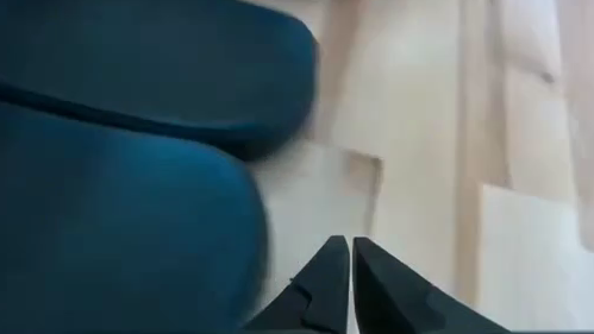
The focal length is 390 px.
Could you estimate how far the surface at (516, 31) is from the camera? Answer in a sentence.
It's 233mm away.
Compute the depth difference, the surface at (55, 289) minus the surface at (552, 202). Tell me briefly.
Close to -26mm.
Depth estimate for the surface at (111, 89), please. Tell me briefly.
Looks like 157mm.
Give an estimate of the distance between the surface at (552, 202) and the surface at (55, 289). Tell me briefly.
approx 211mm
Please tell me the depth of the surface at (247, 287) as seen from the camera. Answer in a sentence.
I'd estimate 150mm.
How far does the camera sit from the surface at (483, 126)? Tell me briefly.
192mm.
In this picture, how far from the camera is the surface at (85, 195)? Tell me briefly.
Depth: 159mm.
